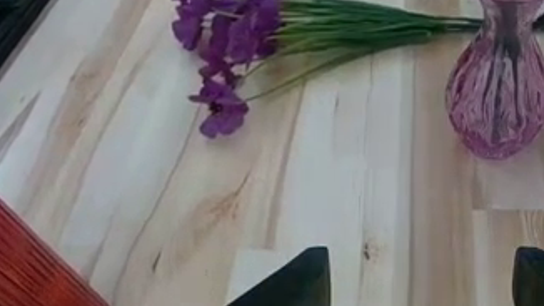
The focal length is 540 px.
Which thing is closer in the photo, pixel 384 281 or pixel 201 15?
pixel 384 281

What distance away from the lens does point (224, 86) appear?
1.252 feet

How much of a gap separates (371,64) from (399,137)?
0.242ft

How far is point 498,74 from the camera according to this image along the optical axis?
0.268 m

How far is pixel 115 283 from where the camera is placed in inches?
12.28

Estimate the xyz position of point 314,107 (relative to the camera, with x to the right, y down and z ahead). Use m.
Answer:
(0.030, -0.030, 0.369)

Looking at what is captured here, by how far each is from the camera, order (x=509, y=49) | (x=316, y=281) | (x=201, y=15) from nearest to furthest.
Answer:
1. (x=316, y=281)
2. (x=509, y=49)
3. (x=201, y=15)

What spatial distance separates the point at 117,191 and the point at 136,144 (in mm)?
38

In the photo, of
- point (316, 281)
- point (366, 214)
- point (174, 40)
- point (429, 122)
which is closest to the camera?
point (316, 281)

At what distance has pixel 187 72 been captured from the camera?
42.0cm

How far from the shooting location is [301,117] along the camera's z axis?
1.200 ft

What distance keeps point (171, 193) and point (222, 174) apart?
3.3 centimetres

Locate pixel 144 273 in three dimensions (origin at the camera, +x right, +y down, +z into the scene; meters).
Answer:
(-0.068, 0.067, 0.312)

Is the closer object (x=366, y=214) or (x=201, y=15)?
(x=366, y=214)

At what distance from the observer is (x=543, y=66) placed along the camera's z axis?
270mm

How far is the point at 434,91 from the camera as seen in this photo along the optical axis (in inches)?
14.04

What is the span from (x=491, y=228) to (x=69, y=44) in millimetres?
362

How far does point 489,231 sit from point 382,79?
14.0 centimetres

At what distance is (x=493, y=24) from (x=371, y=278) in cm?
14.3

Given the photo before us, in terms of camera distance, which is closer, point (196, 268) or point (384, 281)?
point (384, 281)

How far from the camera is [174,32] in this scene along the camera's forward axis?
1.359ft

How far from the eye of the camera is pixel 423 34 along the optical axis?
39.6 centimetres

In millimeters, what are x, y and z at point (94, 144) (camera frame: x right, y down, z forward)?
(-116, -5, 389)
